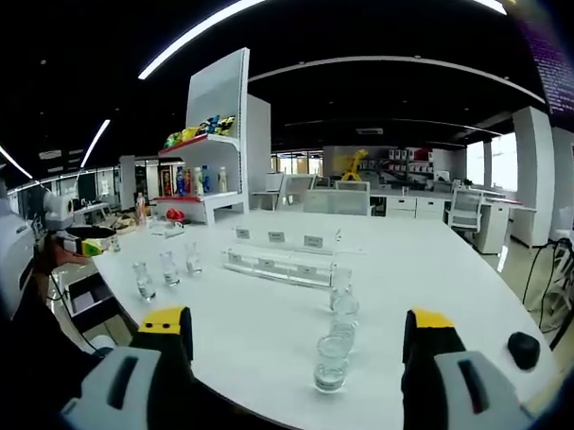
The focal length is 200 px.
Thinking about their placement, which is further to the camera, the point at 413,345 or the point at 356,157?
the point at 356,157

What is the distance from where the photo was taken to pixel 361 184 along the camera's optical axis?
90.56 inches

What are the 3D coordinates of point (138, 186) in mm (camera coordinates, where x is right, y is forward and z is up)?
(-6059, 6437, 1153)

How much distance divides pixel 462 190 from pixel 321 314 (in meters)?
2.610

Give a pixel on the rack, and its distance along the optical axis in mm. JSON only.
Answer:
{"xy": [275, 266], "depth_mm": 515}

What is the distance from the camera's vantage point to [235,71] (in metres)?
1.219

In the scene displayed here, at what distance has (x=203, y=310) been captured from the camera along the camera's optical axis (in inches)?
14.83

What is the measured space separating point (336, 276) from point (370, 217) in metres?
0.900

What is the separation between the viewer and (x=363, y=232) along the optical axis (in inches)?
35.06

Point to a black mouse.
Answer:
(523,346)

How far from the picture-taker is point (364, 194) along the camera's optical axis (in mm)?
1257

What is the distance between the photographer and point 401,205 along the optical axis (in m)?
2.207

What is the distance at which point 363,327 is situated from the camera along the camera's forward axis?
0.308 m

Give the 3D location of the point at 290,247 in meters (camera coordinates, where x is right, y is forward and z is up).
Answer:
(0.010, 0.539, -0.087)

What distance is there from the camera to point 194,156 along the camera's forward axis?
1478 millimetres

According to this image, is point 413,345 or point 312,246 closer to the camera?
point 413,345

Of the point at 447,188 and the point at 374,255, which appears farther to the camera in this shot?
the point at 447,188

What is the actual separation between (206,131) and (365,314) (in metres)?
1.245

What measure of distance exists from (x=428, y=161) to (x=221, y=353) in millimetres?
6237
